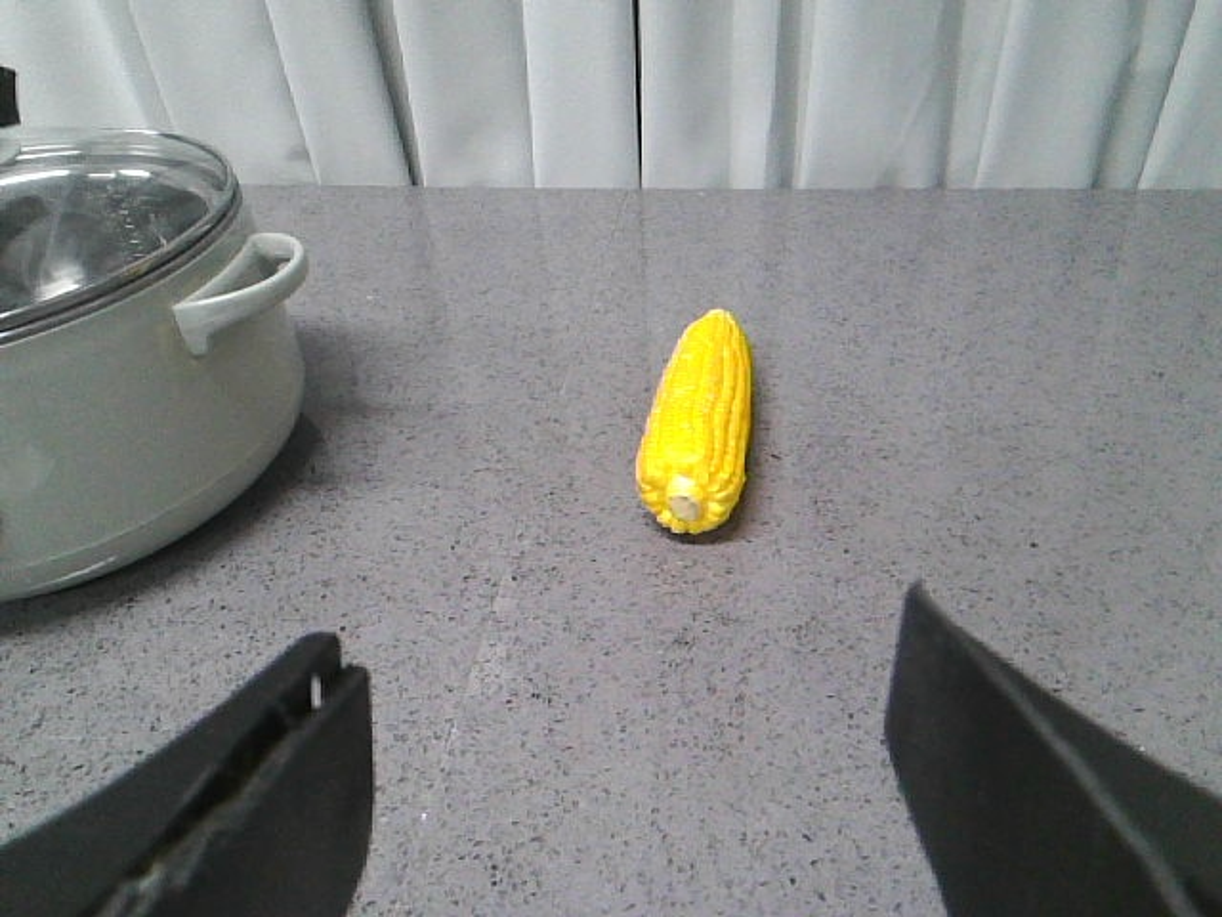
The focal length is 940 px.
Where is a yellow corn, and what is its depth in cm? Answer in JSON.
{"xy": [694, 444], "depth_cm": 42.4}
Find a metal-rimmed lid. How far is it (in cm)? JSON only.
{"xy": [146, 190], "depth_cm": 49.9}
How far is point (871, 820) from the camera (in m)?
0.323
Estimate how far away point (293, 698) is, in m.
0.095
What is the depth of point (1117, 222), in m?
0.687
